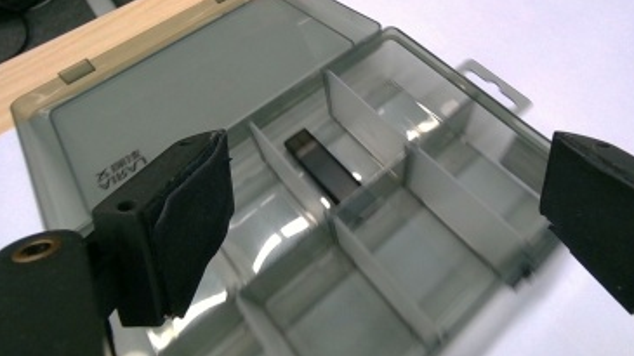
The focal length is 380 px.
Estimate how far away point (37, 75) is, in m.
0.28
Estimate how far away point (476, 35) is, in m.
0.26
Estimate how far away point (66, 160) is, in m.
0.21
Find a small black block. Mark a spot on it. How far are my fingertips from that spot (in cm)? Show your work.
Where the fingertips would meet: at (393, 174), depth ~ 11.4 cm
Small black block: at (323, 169), depth ~ 20.3 cm
Ahead = object depth - fingertip depth = 20.3 - 11.4 = 8.9 cm
Right of the fingertips ~ -3.0 cm
Down from the fingertips ~ 0.3 cm
Total distance = sqrt(ahead**2 + right**2 + down**2) = sqrt(8.9**2 + (-3.0)**2 + 0.3**2) = 9.4 cm
